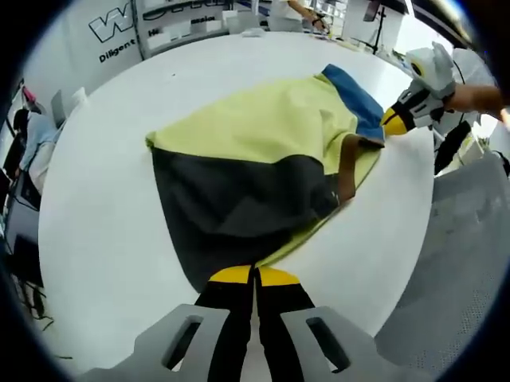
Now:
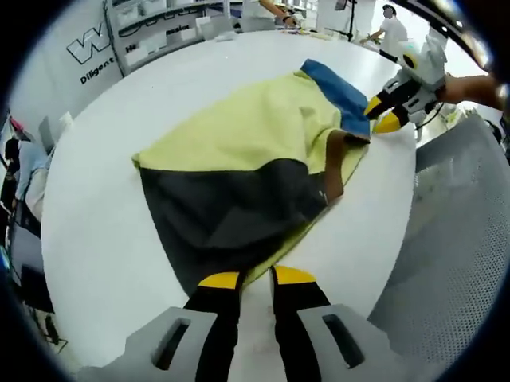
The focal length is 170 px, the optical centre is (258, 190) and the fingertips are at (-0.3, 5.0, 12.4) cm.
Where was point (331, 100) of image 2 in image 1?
[349, 107]
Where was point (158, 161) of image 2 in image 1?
[172, 143]
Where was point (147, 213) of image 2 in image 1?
[156, 194]
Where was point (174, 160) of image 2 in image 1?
[189, 144]
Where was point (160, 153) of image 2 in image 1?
[175, 135]
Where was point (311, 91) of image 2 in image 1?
[330, 96]
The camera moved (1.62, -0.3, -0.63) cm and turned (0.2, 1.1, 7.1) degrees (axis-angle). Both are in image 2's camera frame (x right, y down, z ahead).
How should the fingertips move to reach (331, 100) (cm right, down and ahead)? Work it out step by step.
In image 1: (349, 107)
Lens distortion: too large to triangulate
Depth ≈ 23.8 cm
Right of the camera ≈ 12.3 cm
Down from the camera ≈ -15.2 cm
From the fingertips = (right, down, depth) - fingertips = (12.3, -15.2, 23.8) - (-0.3, 5.0, 12.4) = (12.6, -20.2, 11.4) cm
Would the fingertips close on that exact spot? no
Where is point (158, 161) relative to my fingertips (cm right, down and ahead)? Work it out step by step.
In image 1: (172, 143)
Lens distortion: too large to triangulate
Depth ≈ 15.8 cm
Right of the camera ≈ -10.8 cm
Down from the camera ≈ -3.1 cm
From the fingertips = (right, down, depth) - fingertips = (-10.8, -3.1, 15.8) - (-0.3, 5.0, 12.4) = (-10.5, -8.1, 3.4) cm
Would the fingertips close on that exact spot? no
